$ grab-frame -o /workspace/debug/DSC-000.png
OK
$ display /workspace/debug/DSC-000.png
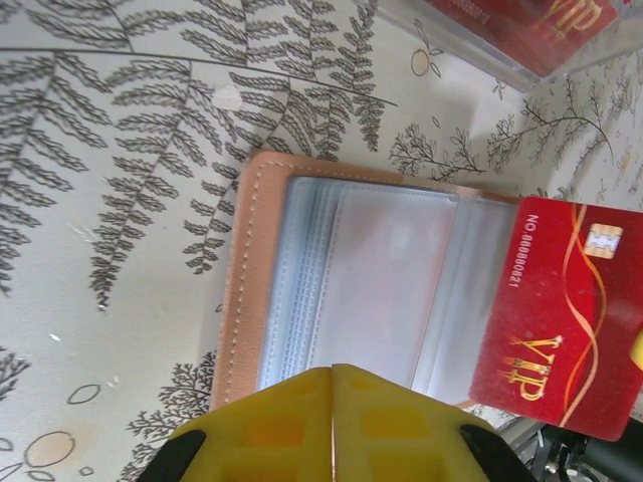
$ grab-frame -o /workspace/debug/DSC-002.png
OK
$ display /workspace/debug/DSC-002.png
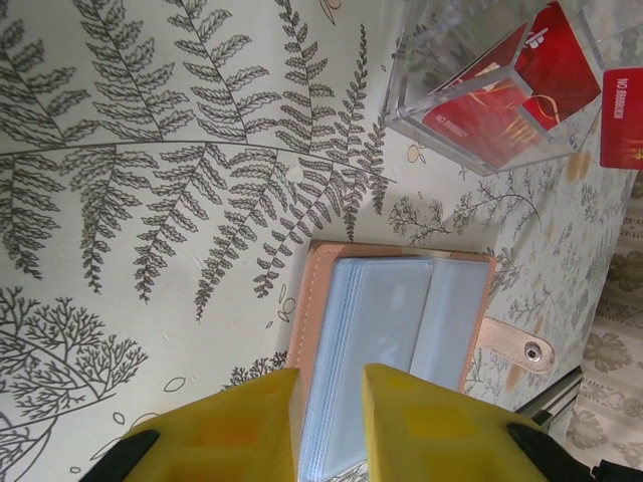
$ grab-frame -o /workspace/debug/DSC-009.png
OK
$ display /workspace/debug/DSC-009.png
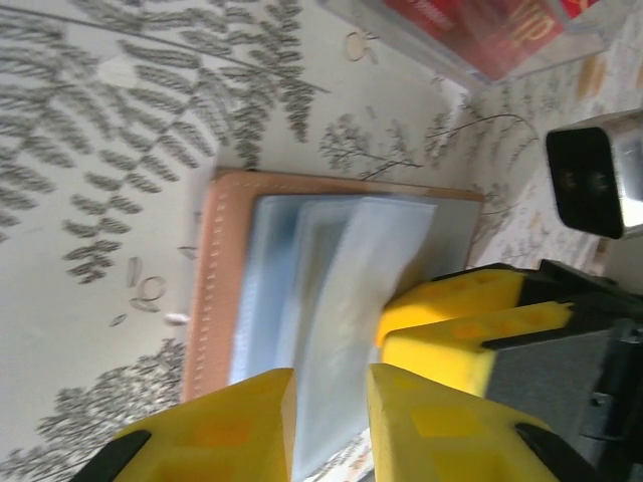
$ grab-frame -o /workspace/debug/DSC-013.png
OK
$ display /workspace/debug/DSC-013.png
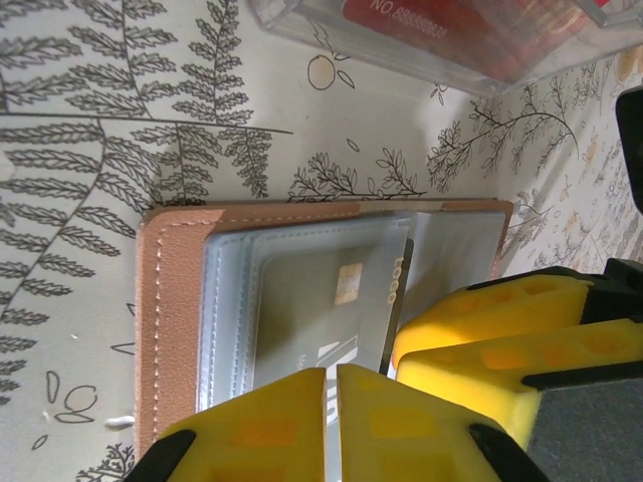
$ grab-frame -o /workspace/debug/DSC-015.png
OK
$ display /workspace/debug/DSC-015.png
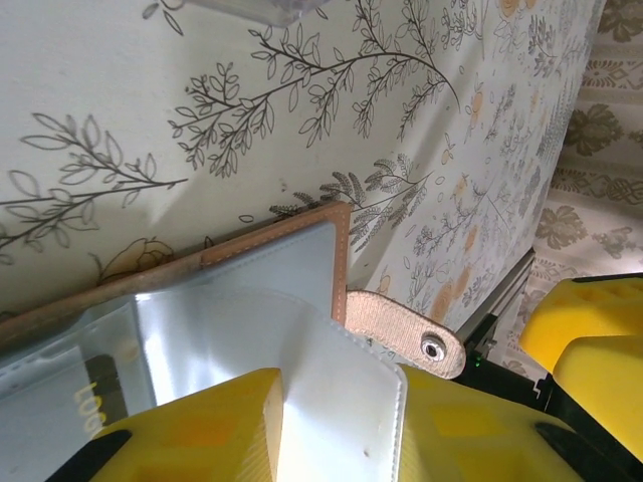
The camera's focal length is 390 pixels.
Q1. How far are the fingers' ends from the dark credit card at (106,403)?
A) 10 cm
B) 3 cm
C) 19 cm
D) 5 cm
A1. D

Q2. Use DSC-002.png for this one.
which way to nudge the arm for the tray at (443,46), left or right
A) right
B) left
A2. A

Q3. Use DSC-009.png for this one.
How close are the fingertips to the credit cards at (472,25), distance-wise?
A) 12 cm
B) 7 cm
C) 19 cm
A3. A

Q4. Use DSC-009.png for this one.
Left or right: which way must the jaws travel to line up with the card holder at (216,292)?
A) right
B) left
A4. B

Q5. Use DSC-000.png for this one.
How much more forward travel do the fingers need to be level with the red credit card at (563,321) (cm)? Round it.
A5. 4 cm

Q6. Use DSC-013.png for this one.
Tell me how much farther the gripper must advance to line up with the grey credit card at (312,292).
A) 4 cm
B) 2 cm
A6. B

